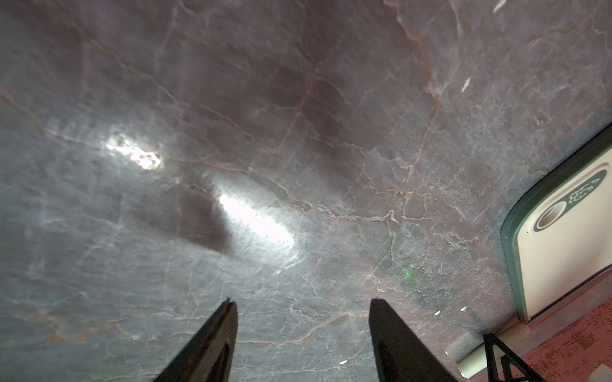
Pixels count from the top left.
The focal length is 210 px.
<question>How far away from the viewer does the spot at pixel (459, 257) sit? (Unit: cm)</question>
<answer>18.9 centimetres.</answer>
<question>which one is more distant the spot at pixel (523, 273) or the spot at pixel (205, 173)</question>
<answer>The spot at pixel (523, 273).</answer>
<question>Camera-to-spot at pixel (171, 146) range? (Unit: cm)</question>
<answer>7.8 centimetres.</answer>
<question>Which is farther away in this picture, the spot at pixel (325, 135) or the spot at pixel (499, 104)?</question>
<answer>The spot at pixel (499, 104).</answer>
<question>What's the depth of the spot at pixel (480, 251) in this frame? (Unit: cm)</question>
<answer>19.6 centimetres.</answer>
